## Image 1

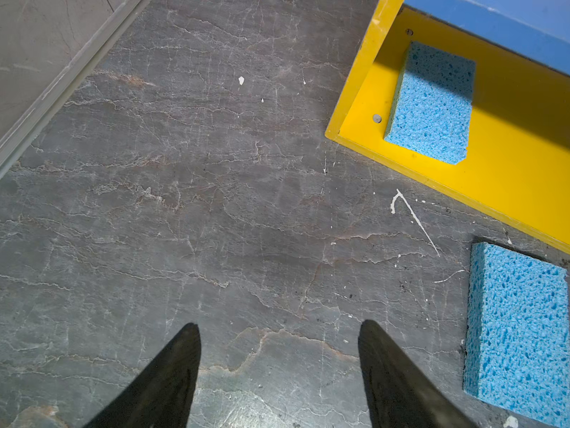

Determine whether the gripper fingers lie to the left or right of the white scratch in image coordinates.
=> Left.
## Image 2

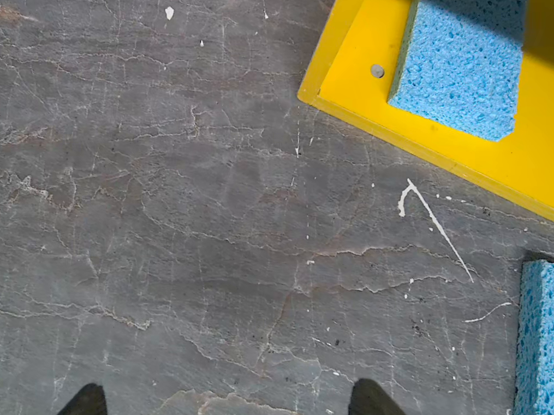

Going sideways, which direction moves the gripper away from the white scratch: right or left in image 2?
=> Left.
